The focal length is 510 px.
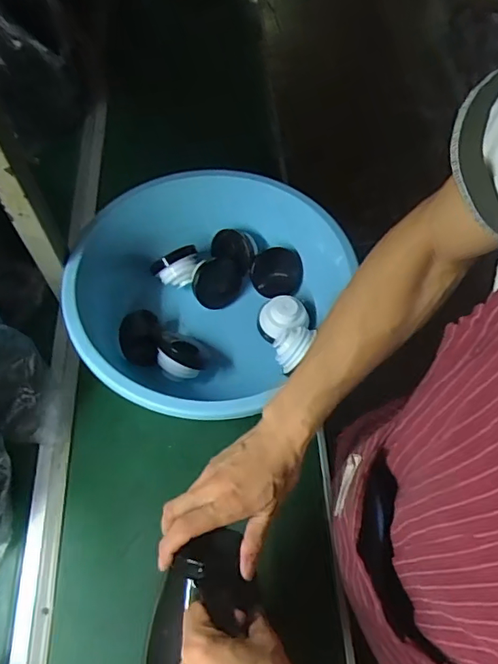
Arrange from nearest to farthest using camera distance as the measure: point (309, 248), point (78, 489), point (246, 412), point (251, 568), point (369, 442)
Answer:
1. point (251, 568)
2. point (369, 442)
3. point (246, 412)
4. point (78, 489)
5. point (309, 248)

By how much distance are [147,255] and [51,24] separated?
0.452 m

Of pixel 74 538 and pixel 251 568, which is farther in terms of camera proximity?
pixel 74 538

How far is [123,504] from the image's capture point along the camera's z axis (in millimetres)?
647

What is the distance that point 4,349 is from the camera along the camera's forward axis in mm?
575

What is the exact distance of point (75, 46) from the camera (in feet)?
3.346

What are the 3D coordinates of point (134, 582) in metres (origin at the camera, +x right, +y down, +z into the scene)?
(-0.135, 0.297, 0.610)

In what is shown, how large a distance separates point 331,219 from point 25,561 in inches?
22.31

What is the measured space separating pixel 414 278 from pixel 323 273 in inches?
12.99

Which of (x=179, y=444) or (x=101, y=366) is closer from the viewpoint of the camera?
(x=101, y=366)

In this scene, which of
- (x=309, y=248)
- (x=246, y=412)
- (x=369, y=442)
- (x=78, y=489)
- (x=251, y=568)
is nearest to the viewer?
(x=251, y=568)

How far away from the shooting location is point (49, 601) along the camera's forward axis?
1.916 feet

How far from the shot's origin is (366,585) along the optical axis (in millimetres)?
440

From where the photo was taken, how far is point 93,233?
71.3cm

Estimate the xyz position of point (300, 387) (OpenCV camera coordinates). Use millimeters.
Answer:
(47, 50, 463)

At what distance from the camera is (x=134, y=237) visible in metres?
0.745

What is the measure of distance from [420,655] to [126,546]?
1.189 ft

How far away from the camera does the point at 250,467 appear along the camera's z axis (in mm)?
466

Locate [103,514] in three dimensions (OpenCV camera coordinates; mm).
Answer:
(-180, 227, 638)

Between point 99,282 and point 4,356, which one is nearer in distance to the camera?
point 4,356

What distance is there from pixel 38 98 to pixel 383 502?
81.2 centimetres

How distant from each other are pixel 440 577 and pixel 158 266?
528mm

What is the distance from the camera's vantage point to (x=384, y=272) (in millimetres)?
402
